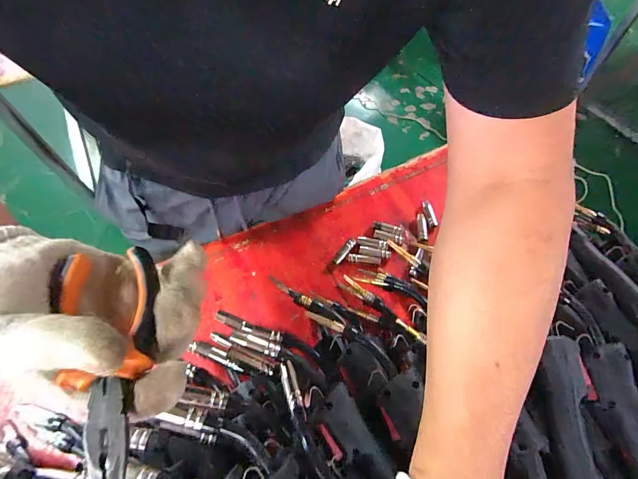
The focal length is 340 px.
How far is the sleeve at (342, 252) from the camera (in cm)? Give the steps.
Endpoints: (354, 239), (334, 265)
Physical size ≈ 5.5 cm
Apparent size = √((354 − 334)² + (265 − 239)²) = 33 px
Distance from the camera = focal length × physical size / apparent size = 340 × 5.5 / 33 = 56.7 cm
